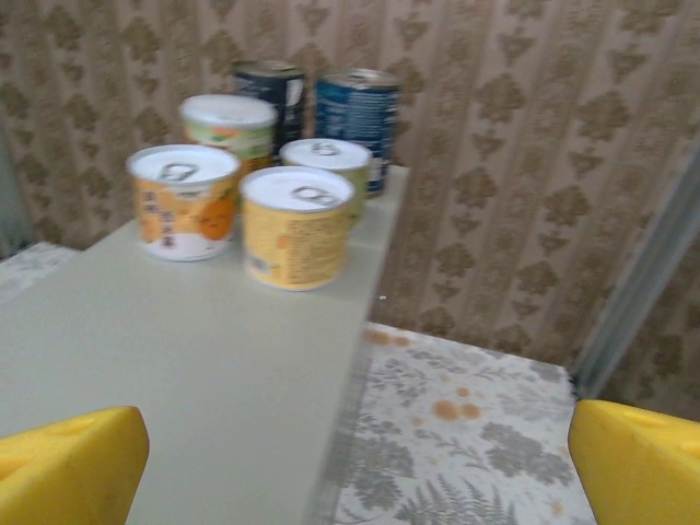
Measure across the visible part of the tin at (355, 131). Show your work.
Physical size ≈ 7.5 cm
Endpoints: (316, 128), (393, 134)
Size in pixels = √((393 − 316)² + (134 − 128)²) = 77 px
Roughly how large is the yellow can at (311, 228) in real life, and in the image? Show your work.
Physical size ≈ 7.1 cm
Endpoints: (244, 228), (349, 228)
Size in pixels = 349 − 244 = 105 px
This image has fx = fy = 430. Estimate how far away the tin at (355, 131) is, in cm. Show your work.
Distance = focal length × physical size / size in pixels = 430 × 7.5 / 77 = 41.9 cm
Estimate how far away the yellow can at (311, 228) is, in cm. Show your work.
Distance = focal length × physical size / size in pixels = 430 × 7.1 / 105 = 29.1 cm
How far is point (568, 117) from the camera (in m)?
0.60
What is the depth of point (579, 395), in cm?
74.9
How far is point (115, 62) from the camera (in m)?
0.71
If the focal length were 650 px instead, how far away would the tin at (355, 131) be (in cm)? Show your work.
Distance = focal length × physical size / size in pixels = 650 × 7.5 / 77 = 63.3 cm
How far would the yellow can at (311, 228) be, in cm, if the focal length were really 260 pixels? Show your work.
Distance = focal length × physical size / size in pixels = 260 × 7.1 / 105 = 17.6 cm
